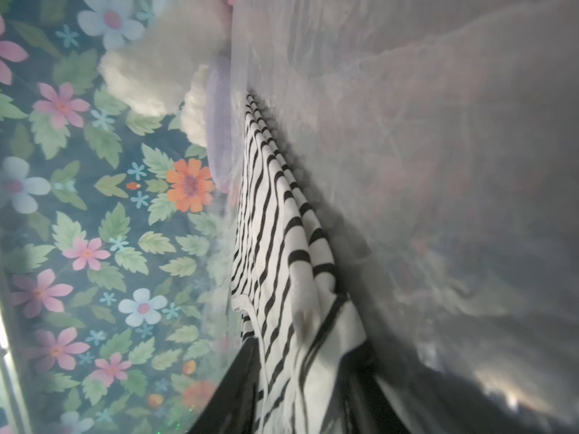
the spot at pixel (85, 369) depth:
54 cm.
farther from camera (the spot at pixel (195, 244) vs the spot at pixel (201, 25)):
The spot at pixel (195, 244).
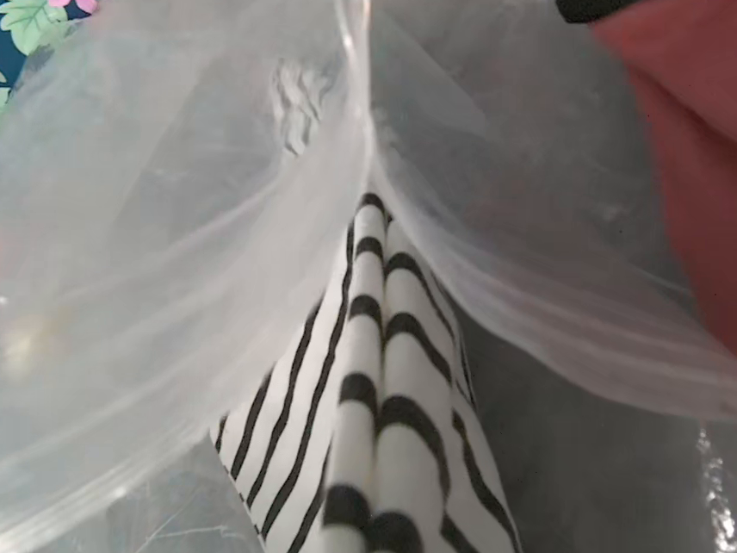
the spot at pixel (274, 545) depth:
22 cm.
farther from camera (the spot at pixel (562, 153) vs the spot at pixel (181, 532)):
The spot at pixel (181, 532).
